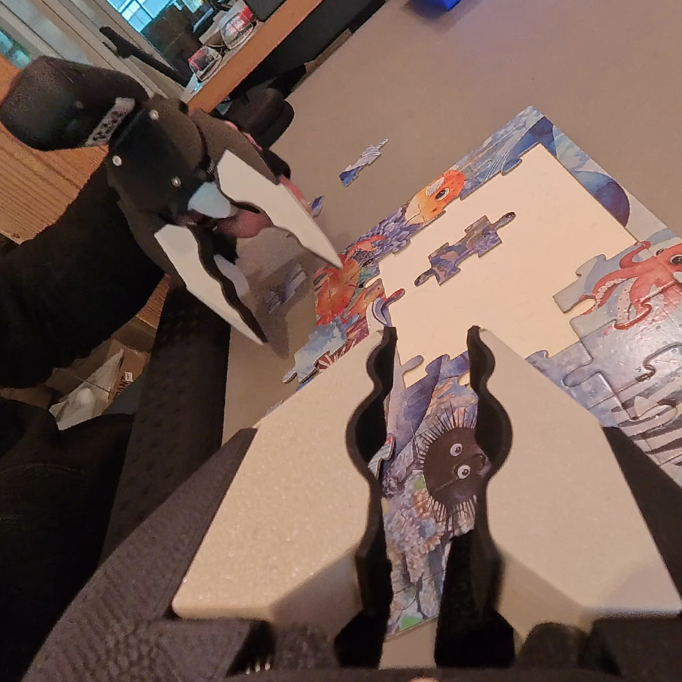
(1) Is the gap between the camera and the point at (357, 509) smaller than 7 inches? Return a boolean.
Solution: True
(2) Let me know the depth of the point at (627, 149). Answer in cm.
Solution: 25.3
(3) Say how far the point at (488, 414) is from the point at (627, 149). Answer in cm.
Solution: 23.6
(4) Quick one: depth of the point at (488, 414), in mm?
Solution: 100
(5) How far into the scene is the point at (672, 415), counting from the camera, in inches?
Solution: 6.2
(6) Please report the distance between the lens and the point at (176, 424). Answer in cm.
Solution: 39.7
